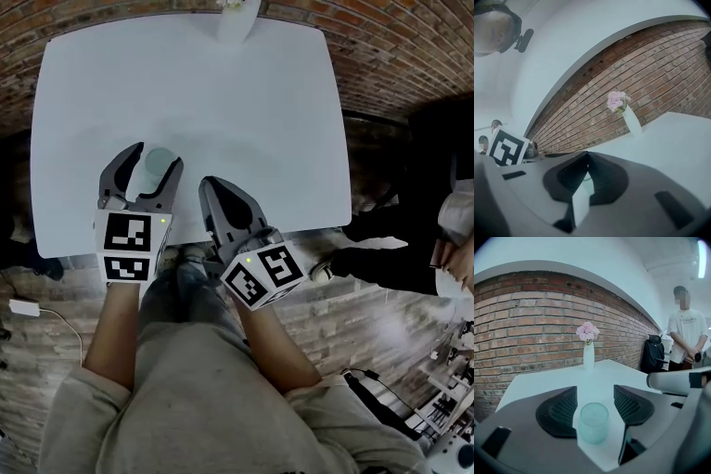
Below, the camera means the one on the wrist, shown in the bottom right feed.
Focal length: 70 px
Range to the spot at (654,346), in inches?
42.6 in

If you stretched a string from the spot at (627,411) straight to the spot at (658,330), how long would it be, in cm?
315.5 cm

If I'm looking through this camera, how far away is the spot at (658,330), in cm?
186.6 cm

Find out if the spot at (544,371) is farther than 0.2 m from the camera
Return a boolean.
true

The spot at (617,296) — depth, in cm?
59.7 cm

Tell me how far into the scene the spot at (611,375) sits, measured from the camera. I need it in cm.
42.4 cm

